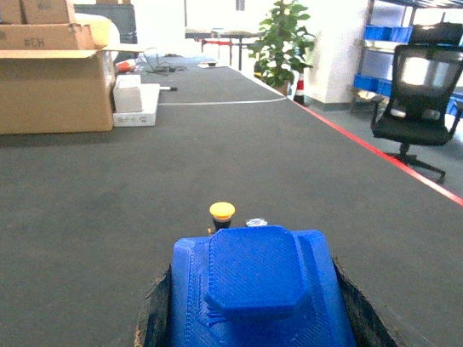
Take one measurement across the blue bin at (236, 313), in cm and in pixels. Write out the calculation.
Physical span ~ 4.1 cm
Opposite edges: (170, 313), (345, 313)
Span in the image = 345 - 170 = 175 px
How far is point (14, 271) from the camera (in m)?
0.516
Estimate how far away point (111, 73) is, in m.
1.156
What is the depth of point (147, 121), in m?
1.169
